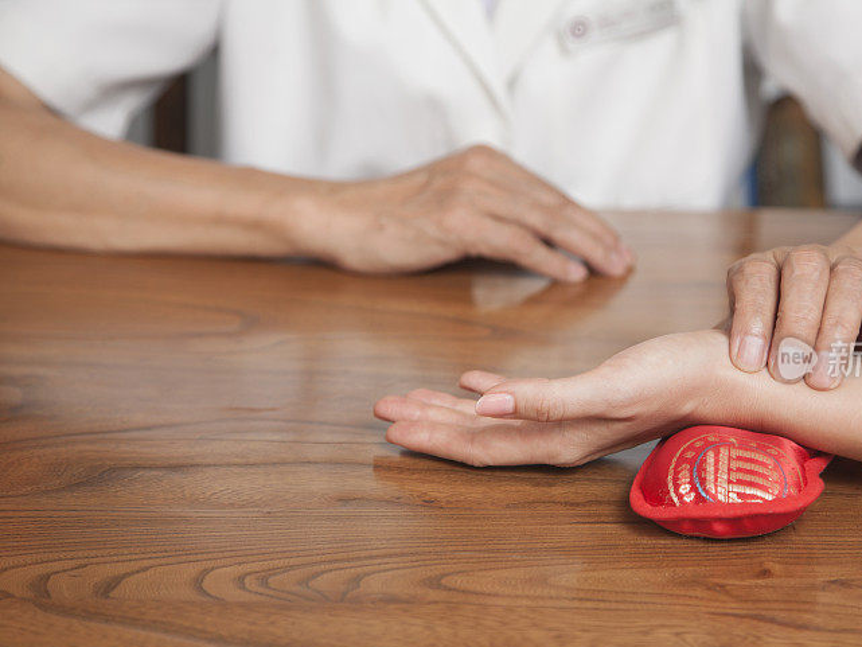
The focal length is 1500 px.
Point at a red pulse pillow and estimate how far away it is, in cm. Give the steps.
Location: (725, 482)
Opposite edges: (631, 487), (819, 479)
Size in the image = √((819 - 631)² + (487 - 479)²) = 188 px
True size ≈ 9.5 cm
Distance from the camera = focal length · true size / size in the image = 1500 · 9.5 / 188 = 75.8 cm
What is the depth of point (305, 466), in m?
0.823
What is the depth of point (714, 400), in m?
0.819
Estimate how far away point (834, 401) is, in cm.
82.4
